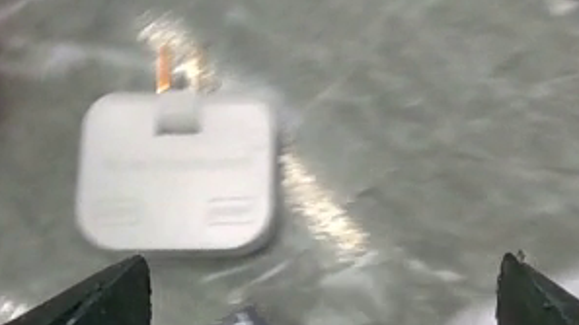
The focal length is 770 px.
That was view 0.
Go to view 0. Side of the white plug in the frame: left.
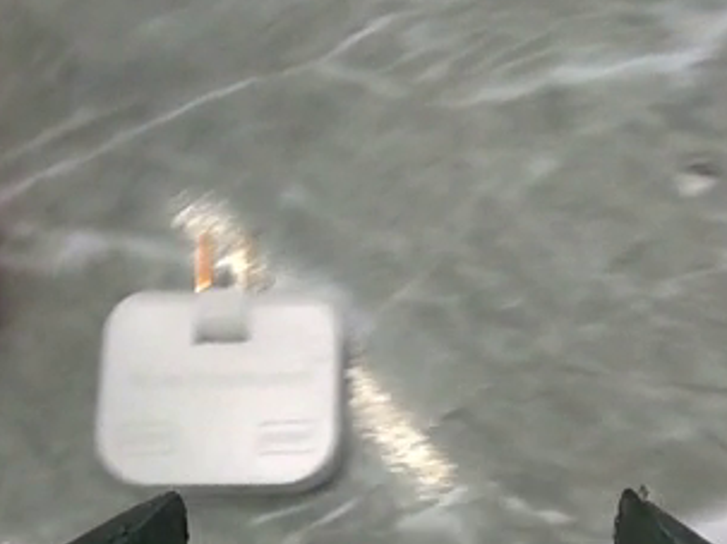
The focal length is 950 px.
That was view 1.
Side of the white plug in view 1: left.
